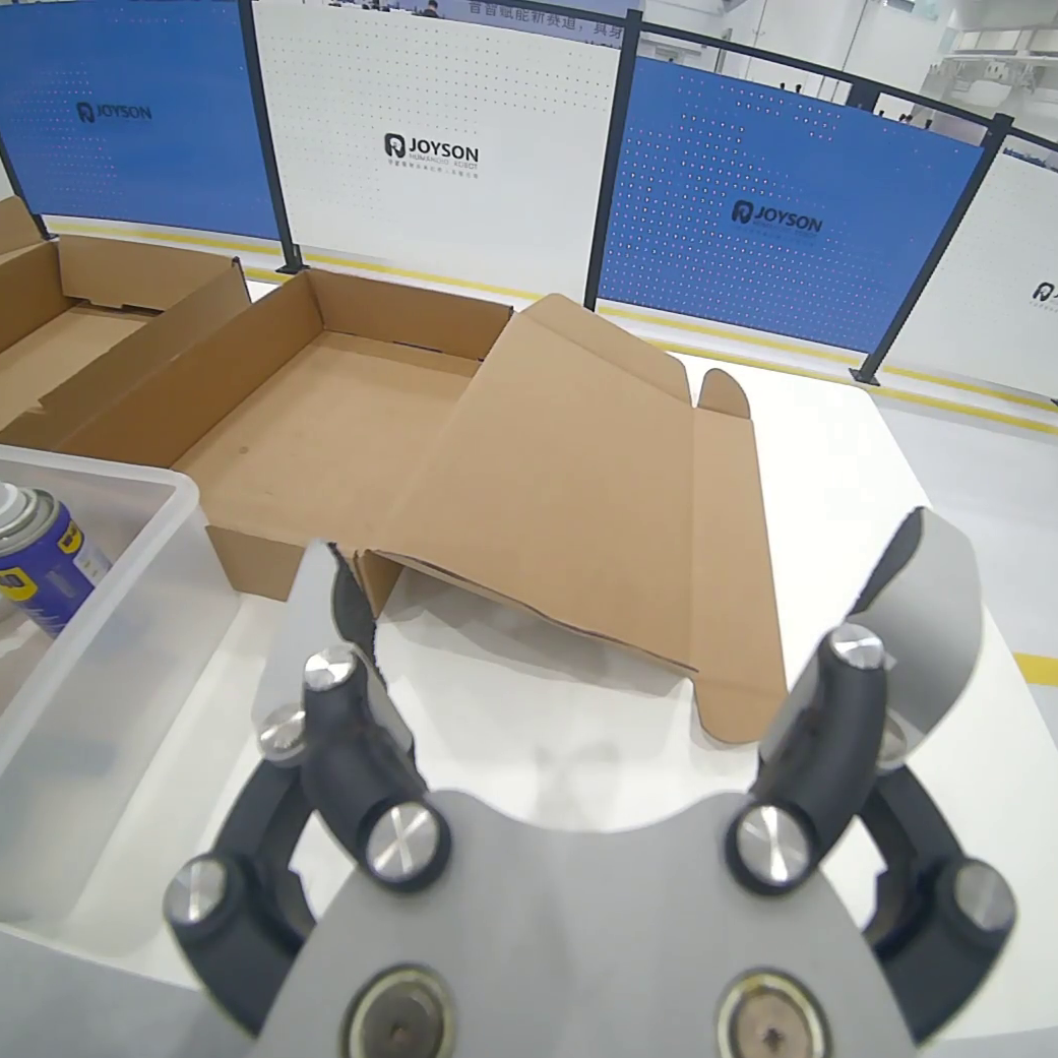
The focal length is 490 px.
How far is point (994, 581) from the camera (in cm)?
150.5
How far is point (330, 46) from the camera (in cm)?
173.7
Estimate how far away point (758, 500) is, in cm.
42.7
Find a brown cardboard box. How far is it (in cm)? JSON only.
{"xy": [555, 475], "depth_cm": 34.5}
